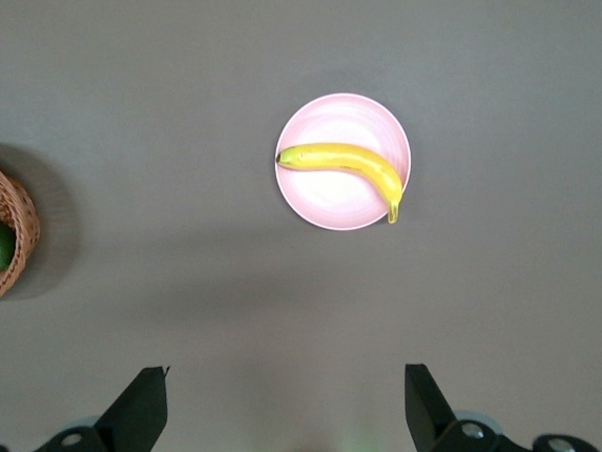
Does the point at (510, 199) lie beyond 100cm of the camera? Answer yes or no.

no

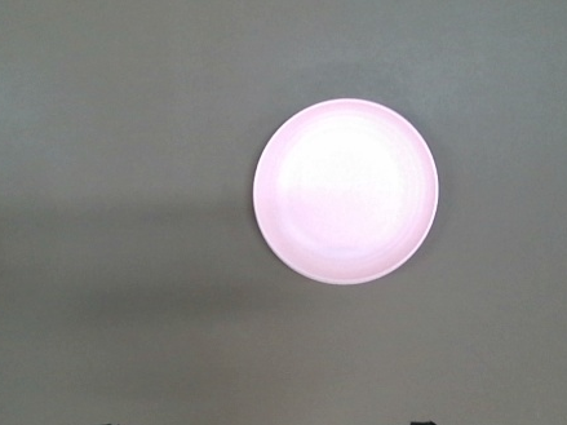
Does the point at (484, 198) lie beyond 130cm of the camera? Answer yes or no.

no

